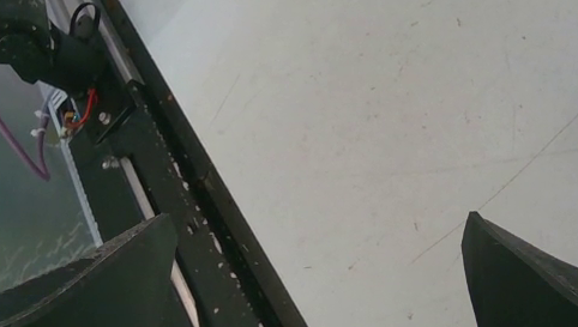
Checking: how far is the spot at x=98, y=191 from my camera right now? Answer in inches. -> about 22.9 inches
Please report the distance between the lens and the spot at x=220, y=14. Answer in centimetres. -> about 56.2 centimetres
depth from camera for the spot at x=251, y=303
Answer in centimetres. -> about 43.2 centimetres
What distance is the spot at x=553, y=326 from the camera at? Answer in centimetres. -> about 8.9 centimetres
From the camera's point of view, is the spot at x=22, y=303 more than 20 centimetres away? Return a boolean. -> false
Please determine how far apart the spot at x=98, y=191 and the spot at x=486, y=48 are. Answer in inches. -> about 16.8 inches
